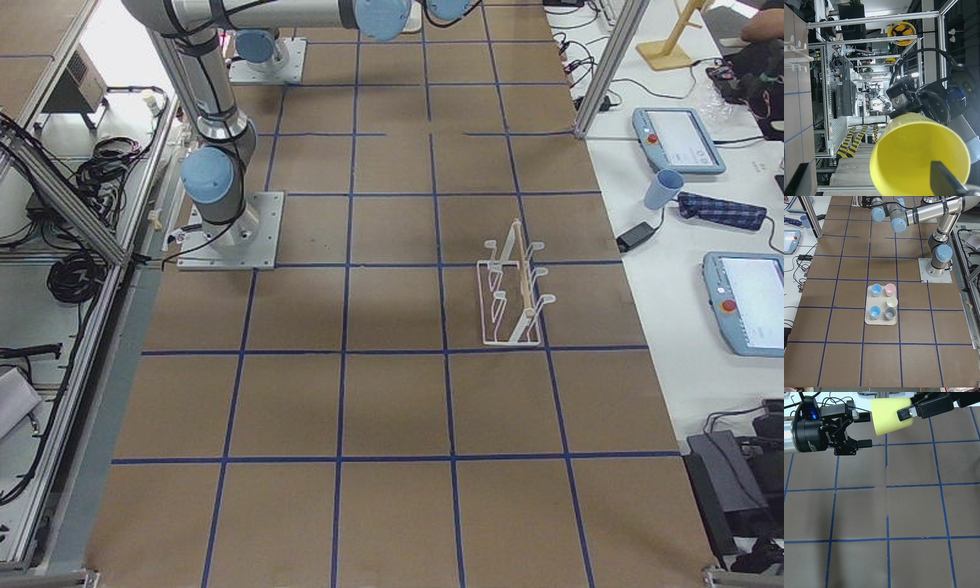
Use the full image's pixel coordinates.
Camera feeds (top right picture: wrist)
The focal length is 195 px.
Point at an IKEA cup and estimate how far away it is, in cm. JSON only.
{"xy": [920, 158], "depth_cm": 21.2}
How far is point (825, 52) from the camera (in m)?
1.93
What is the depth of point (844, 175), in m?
2.66
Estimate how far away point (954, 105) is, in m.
0.33
